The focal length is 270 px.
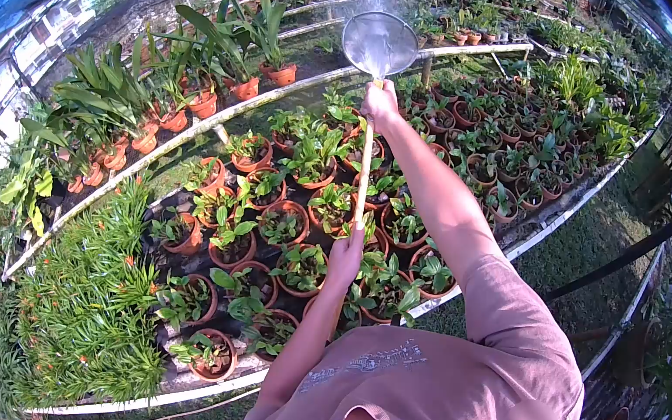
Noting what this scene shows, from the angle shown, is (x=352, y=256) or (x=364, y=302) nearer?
(x=352, y=256)

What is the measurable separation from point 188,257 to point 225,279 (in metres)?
0.395

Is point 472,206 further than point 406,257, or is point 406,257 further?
point 406,257

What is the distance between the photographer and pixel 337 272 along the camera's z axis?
488 mm

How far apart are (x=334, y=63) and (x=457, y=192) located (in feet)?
9.394

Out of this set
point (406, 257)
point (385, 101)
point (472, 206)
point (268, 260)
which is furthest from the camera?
point (268, 260)

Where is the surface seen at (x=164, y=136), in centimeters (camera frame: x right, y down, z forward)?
(-150.2, -68.4, 195.9)

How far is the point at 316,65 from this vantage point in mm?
2723

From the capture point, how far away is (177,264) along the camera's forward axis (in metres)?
0.951

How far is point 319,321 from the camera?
0.440 meters

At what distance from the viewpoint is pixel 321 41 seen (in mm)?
2848

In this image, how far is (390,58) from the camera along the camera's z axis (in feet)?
2.052

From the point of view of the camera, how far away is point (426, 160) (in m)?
0.419

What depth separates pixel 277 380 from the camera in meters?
0.372

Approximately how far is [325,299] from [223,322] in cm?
60.5

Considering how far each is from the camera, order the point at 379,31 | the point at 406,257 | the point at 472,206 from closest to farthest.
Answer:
the point at 472,206 → the point at 379,31 → the point at 406,257

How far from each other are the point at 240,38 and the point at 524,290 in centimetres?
167.6

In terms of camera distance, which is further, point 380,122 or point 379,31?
point 379,31

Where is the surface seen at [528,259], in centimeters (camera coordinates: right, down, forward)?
(129.3, 29.4, 143.3)

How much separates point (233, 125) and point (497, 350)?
2401 millimetres

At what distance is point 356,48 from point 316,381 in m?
0.741

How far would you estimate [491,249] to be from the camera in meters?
0.305

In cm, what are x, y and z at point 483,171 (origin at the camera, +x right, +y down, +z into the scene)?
(59.3, -16.4, 95.6)
